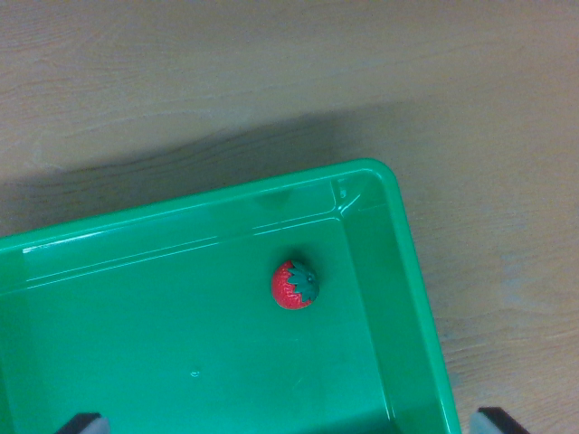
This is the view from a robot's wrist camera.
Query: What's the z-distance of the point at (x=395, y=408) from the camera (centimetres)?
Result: Roughly 52.2 centimetres from the viewpoint.
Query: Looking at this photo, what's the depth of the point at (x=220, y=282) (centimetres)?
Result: Around 53.4 centimetres.
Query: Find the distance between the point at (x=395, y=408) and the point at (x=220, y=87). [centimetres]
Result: I get 35.4 centimetres.
